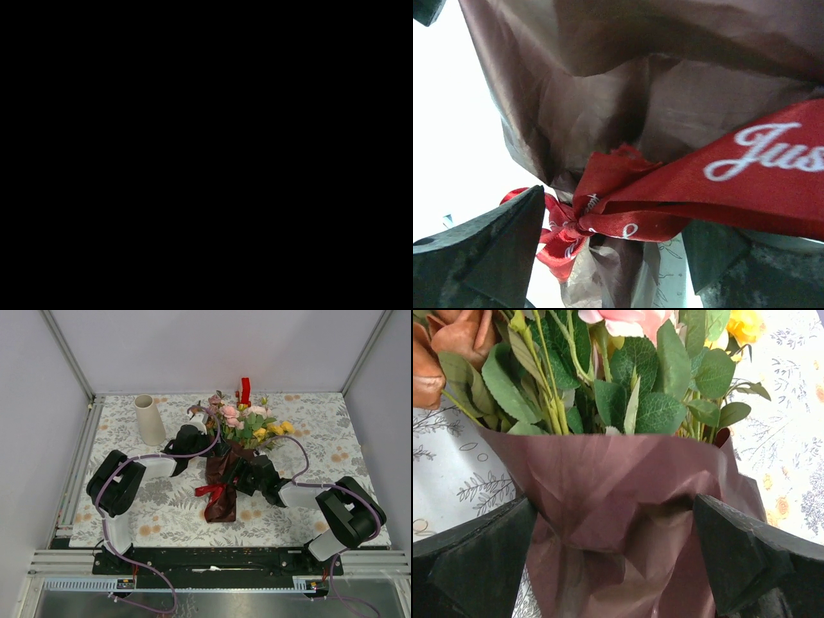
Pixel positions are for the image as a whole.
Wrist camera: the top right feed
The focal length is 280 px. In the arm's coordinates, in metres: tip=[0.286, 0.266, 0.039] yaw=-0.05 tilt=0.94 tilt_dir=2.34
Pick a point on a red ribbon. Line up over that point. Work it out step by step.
Red ribbon: pixel (786, 161)
Where the gripper would land: (649, 175)
Error right in the picture ≈ 0.087 m
Error up in the picture ≈ 0.043 m
Picture right, in the arm's axes = (cos(yaw), sin(yaw)) = (cos(-0.05), sin(-0.05)) = (0.999, -0.050)
Picture up, in the arm's axes = (-sin(yaw), cos(yaw)) = (0.050, 0.999)
Move = error right × picture right + error up × picture up = 0.087 × (0.999, -0.050) + 0.043 × (0.050, 0.999) = (0.089, 0.039) m
Goal = tip + move = (0.286, 0.266) + (0.089, 0.039) = (0.375, 0.305) m
Length of the move = √(0.089² + 0.039²) = 0.097 m
Already lined up (within 0.02 m)? 0.097 ≥ 0.02, so no
